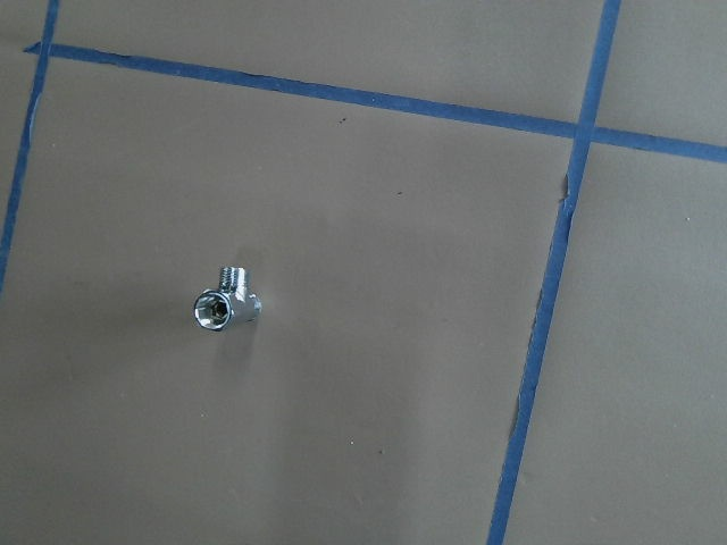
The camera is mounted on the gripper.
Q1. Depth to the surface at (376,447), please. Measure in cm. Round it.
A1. 36 centimeters

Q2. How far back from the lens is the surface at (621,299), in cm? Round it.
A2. 34 centimeters

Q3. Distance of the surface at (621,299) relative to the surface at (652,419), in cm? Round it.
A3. 8 centimeters

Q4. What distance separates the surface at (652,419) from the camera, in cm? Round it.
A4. 33 centimeters

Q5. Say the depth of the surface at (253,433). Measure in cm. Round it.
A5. 37 centimeters

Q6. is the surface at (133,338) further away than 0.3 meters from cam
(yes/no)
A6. Yes

